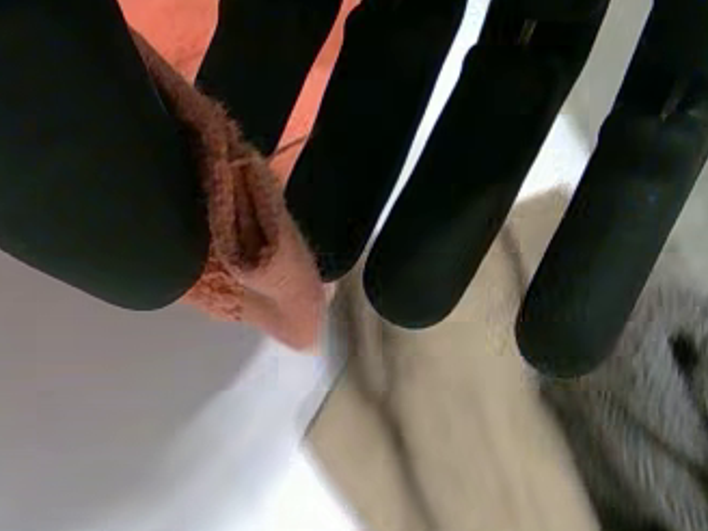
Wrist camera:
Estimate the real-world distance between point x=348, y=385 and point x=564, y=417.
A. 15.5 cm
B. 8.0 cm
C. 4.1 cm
B. 8.0 cm
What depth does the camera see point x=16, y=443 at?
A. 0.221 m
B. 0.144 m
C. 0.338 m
A. 0.221 m
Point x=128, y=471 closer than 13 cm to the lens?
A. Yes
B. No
B. No
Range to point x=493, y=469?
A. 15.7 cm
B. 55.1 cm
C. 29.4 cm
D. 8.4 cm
C. 29.4 cm
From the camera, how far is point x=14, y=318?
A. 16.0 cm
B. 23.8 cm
B. 23.8 cm
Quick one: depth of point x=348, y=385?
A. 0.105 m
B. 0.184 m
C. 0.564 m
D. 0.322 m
D. 0.322 m
